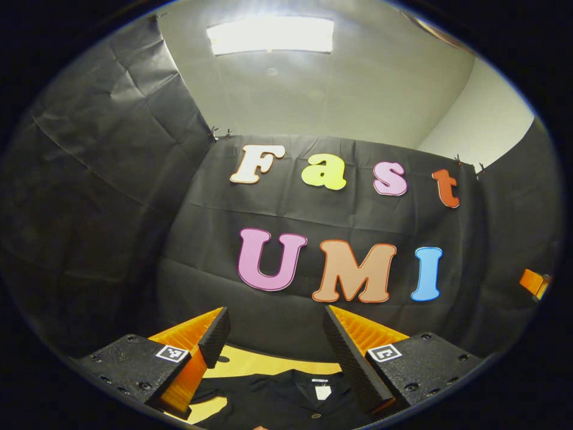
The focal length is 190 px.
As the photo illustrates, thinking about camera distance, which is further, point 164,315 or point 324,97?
point 324,97

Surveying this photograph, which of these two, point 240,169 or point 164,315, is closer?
point 164,315

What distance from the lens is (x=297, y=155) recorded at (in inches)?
39.86

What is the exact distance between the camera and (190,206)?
0.969 meters

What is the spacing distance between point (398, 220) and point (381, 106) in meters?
2.054

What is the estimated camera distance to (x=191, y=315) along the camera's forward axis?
0.664 meters

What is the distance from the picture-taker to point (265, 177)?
3.241ft

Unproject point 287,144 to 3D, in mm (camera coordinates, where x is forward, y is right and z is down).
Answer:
(1084, 12, -490)

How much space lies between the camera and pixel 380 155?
871 mm

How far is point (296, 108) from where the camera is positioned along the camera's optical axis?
2156 millimetres

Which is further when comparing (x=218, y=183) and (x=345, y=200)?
(x=218, y=183)

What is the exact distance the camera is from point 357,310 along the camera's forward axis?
24.76 inches

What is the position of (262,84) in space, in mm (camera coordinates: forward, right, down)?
(1875, -286, -1907)

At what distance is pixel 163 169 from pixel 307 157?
0.768 meters

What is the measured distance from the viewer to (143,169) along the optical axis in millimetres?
641

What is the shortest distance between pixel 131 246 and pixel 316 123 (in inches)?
101.98

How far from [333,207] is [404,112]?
7.231ft
